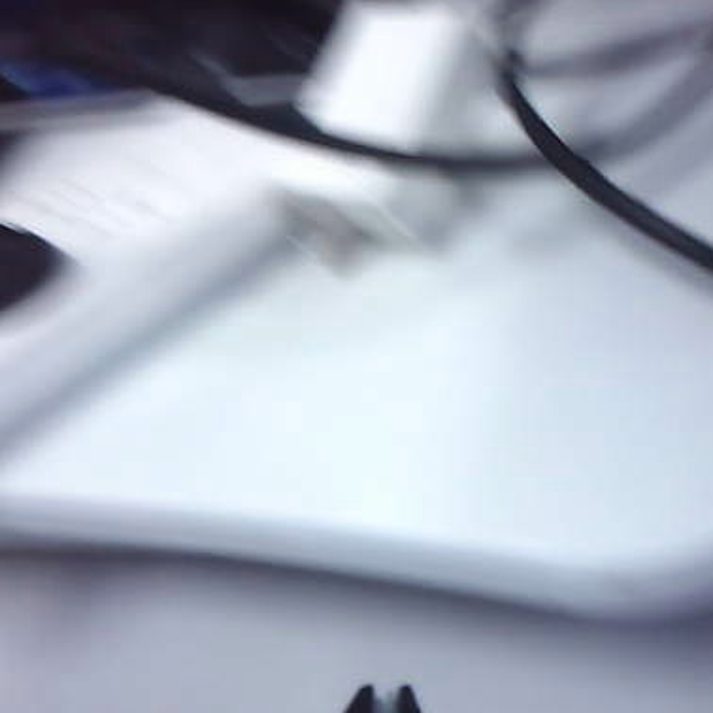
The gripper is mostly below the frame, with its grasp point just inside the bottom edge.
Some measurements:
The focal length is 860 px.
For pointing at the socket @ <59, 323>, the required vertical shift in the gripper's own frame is down.
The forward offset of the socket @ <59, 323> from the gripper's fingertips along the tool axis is 139 mm.
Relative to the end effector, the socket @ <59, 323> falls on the left.
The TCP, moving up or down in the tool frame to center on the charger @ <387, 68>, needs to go 23 mm up.
